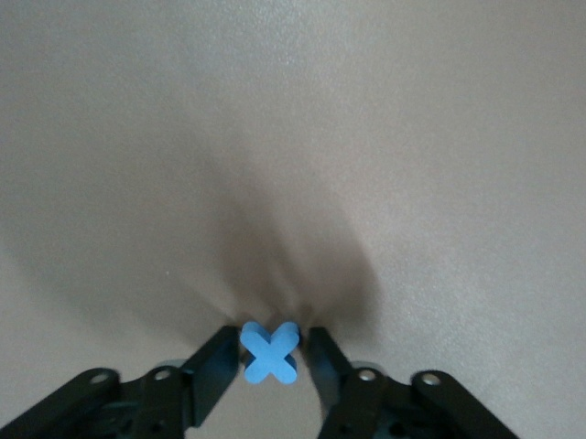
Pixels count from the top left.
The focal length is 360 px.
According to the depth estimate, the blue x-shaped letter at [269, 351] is 144 mm from the camera.
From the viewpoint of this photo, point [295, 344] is 144 mm away.
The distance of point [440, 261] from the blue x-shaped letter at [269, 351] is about 79 mm.
